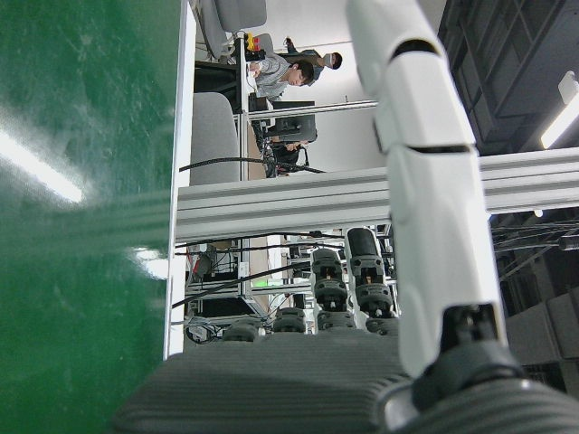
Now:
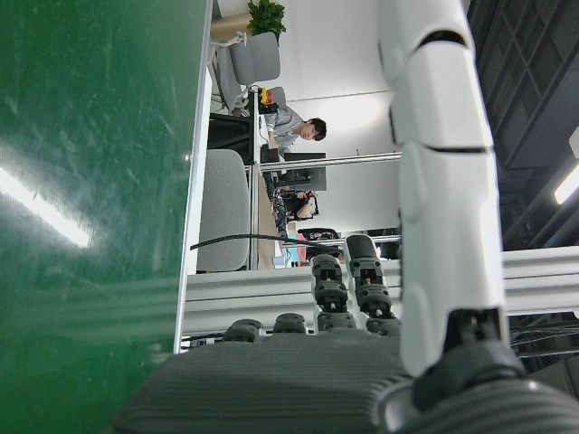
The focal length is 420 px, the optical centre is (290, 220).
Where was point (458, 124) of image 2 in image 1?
moved
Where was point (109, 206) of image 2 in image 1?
[110, 78]
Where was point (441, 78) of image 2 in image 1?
moved
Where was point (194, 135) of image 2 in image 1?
[181, 44]
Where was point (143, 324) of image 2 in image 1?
[145, 195]
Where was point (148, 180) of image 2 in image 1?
[142, 69]
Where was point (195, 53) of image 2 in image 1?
out of view
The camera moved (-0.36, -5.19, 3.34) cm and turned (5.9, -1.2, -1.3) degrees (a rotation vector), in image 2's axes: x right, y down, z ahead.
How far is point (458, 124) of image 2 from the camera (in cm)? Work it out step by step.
In image 1: it moved, so can't triangulate
Depth by eye ≈ 7.0 cm
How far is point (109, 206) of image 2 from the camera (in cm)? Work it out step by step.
In image 1: (110, 78)
Lens distortion: small
Without the rotation = (110, 78) rotated by (-5.9, 1.2, 1.3) degrees = (128, 122)
Shift in y = 122 - 206 = -84 px
Pixels from centre = 122 - 220 = -98 px
Depth = (focal length × move down - pixels from centre × move ahead) / shift = (420 × (-5.19) - (-98) × 3.34) / (-84) = (-2179.8 - (-327.32)) / (-84) = -1852.48 / (-84) = 22.1 cm
